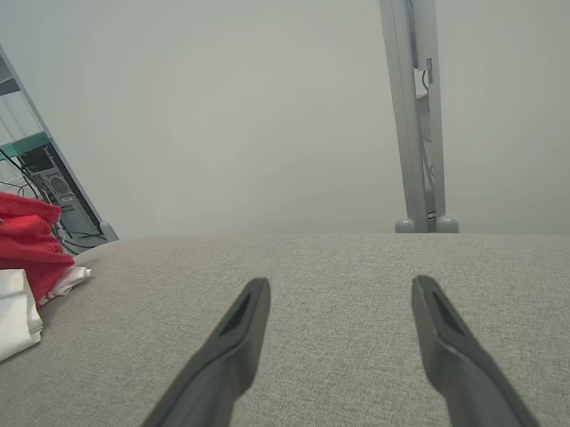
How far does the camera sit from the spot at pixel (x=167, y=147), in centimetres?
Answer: 89.2
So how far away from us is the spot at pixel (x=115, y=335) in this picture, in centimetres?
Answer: 32.6
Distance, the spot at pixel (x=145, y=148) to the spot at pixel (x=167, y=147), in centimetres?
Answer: 7.4
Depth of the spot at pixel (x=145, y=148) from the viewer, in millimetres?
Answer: 930
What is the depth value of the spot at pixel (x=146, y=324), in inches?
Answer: 12.8
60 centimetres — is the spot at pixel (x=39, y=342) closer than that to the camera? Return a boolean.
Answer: True
